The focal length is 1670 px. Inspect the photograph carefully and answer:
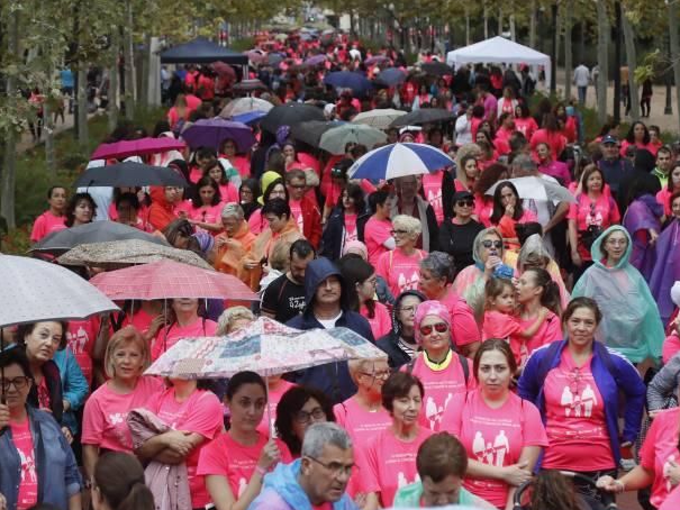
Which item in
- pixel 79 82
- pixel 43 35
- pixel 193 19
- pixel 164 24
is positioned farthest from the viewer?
pixel 193 19

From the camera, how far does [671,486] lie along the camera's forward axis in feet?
26.5

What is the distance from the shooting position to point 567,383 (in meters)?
9.10

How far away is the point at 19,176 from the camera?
2437 cm

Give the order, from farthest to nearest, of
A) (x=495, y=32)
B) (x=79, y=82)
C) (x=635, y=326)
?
(x=495, y=32), (x=79, y=82), (x=635, y=326)

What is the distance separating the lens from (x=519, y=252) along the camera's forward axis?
1348 cm

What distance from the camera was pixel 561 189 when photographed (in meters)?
16.0

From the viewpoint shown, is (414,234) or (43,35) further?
(43,35)

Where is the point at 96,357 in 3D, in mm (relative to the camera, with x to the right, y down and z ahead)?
(-1597, 673, 10934)

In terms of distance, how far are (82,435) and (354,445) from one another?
5.27 ft

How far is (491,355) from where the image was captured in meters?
8.67

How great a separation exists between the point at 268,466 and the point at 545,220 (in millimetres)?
8918

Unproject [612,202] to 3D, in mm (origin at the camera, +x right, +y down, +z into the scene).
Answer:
(2712, -521, 16637)

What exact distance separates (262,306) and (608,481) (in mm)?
3755

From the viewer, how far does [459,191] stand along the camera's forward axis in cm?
1572

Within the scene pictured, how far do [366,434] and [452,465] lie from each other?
5.18 feet

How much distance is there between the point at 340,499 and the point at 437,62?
3579 centimetres

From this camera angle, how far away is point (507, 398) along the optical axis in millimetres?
8707

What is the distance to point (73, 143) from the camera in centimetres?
3337

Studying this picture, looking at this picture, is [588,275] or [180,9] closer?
[588,275]

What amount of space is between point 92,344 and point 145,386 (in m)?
2.03

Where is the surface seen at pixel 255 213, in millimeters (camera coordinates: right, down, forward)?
(-791, -385, 15655)
